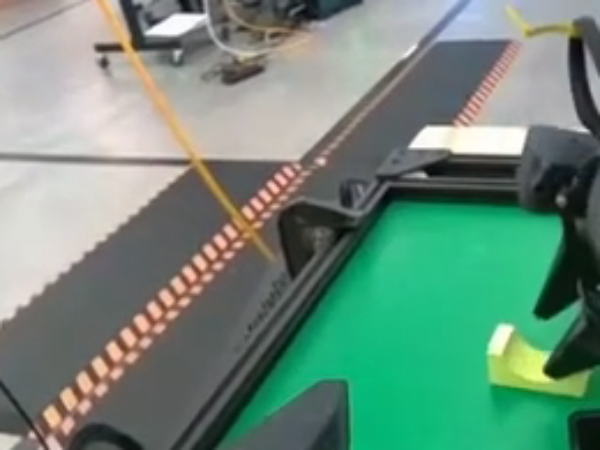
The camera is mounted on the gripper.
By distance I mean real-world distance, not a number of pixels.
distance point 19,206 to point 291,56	1.7 meters
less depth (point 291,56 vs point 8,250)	Point 8,250
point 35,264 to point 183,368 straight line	0.9 meters
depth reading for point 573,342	0.4 meters
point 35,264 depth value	2.6 meters
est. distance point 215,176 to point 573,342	2.6 meters
